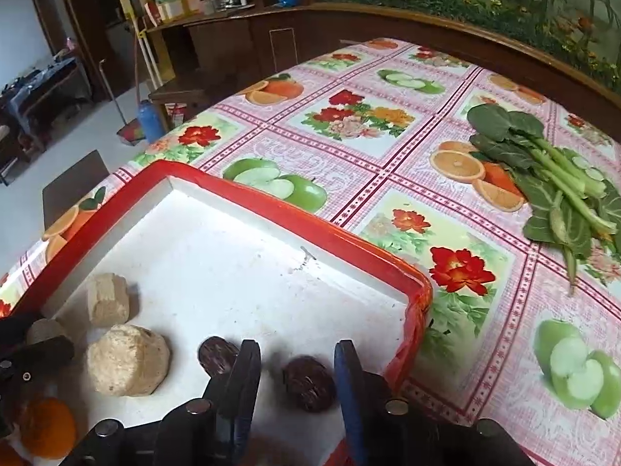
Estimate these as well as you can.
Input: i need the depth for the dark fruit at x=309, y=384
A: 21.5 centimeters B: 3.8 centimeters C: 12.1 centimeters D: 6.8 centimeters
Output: C
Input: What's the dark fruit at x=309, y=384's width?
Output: 2.6 centimeters
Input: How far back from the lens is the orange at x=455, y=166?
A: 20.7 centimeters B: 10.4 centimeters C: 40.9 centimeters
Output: A
